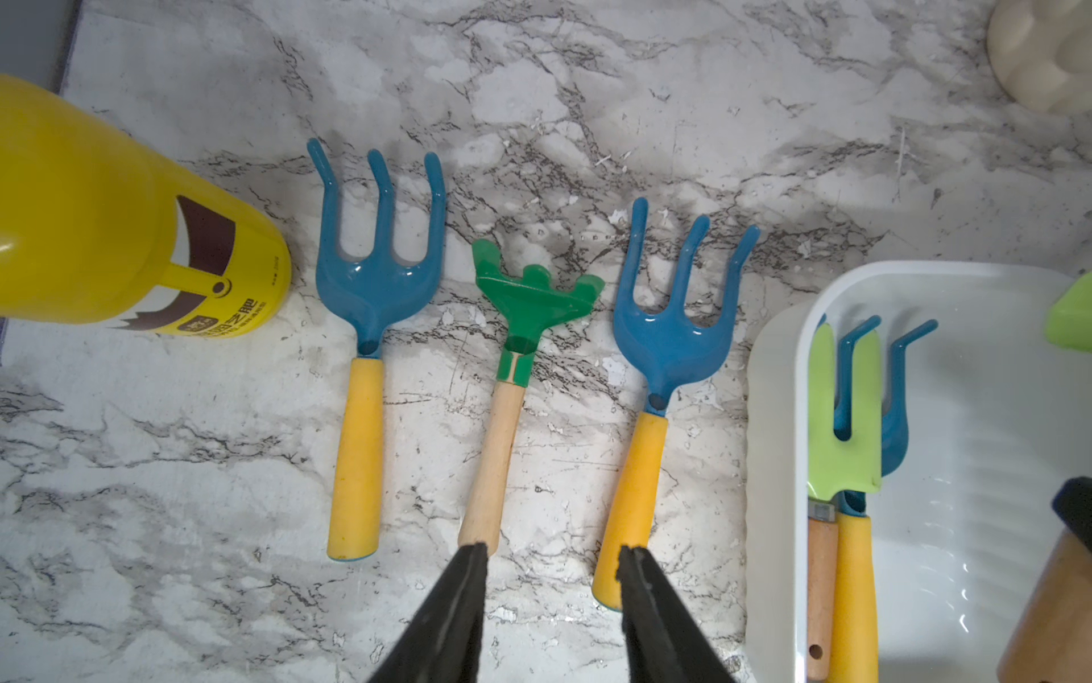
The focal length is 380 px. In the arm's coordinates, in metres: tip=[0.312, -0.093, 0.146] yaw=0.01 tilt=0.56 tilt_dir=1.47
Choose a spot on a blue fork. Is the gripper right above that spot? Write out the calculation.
Blue fork: at (373, 292)
Where the gripper would land: (535, 456)
Error right in the picture ≈ -0.095 m
Error up in the picture ≈ 0.091 m
Picture right, in the arm's axes = (cos(yaw), sin(yaw)) = (cos(0.01), sin(0.01)) = (1.000, 0.010)
Picture up, in the arm's axes = (-sin(yaw), cos(yaw)) = (-0.010, 1.000)
Move = error right · picture right + error up · picture up = -0.095 · (1.000, 0.010) + 0.091 · (-0.010, 1.000) = (-0.096, 0.090) m
Goal = tip + move = (0.312, -0.093) + (-0.096, 0.090) = (0.216, -0.003) m
Length of the move = √((-0.096)² + 0.090²) = 0.132 m
Lined up (within 0.02 m)? 0.132 ≥ 0.02, so no
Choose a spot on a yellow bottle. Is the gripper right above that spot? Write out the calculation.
Yellow bottle: at (131, 247)
Where the gripper would land: (535, 456)
Error right in the picture ≈ -0.146 m
Error up in the picture ≈ 0.087 m
Picture right, in the arm's axes = (cos(yaw), sin(yaw)) = (cos(0.01), sin(0.01)) = (1.000, 0.010)
Picture up, in the arm's axes = (-sin(yaw), cos(yaw)) = (-0.010, 1.000)
Move = error right · picture right + error up · picture up = -0.146 · (1.000, 0.010) + 0.087 · (-0.010, 1.000) = (-0.147, 0.086) m
Goal = tip + move = (0.312, -0.093) + (-0.147, 0.086) = (0.165, -0.007) m
Length of the move = √((-0.147)² + 0.086²) = 0.170 m
Lined up (within 0.02 m)? 0.170 ≥ 0.02, so no
